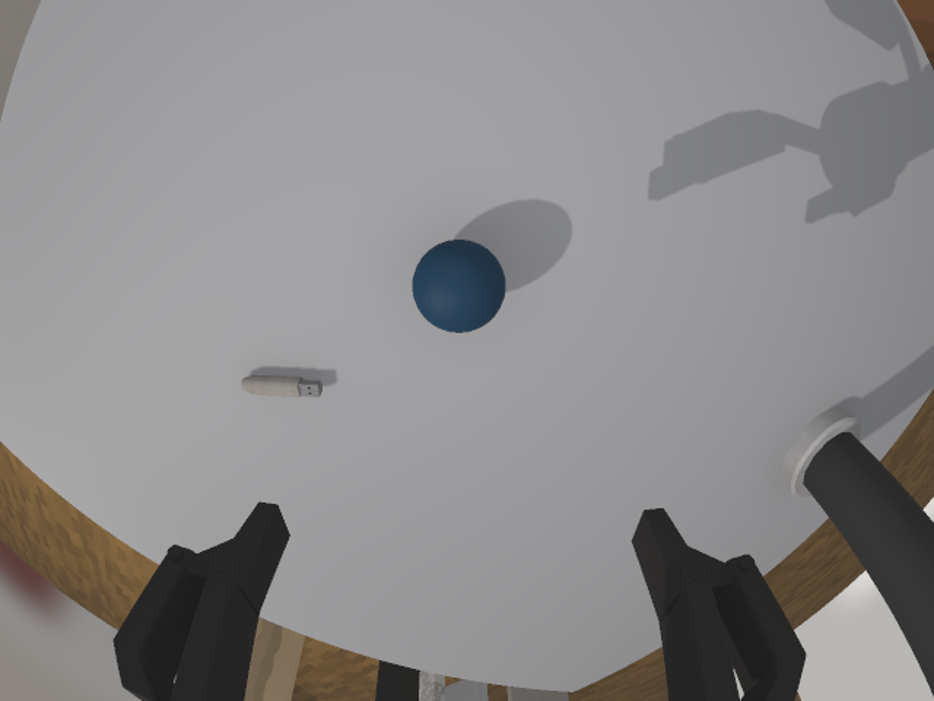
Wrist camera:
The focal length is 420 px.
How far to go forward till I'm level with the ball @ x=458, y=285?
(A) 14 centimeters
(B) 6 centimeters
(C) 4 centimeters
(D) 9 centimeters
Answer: D
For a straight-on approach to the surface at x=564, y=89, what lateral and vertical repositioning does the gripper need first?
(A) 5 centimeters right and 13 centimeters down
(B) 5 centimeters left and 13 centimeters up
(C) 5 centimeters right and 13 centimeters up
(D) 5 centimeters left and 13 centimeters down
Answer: C
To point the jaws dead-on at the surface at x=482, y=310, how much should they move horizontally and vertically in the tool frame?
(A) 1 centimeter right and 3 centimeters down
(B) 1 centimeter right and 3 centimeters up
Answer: B
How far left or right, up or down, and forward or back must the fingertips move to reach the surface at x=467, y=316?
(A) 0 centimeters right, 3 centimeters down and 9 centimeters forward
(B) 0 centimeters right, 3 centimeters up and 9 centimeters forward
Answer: B
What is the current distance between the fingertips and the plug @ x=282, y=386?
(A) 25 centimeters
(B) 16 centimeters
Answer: B
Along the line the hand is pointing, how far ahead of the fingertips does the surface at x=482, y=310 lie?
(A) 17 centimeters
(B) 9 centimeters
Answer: B
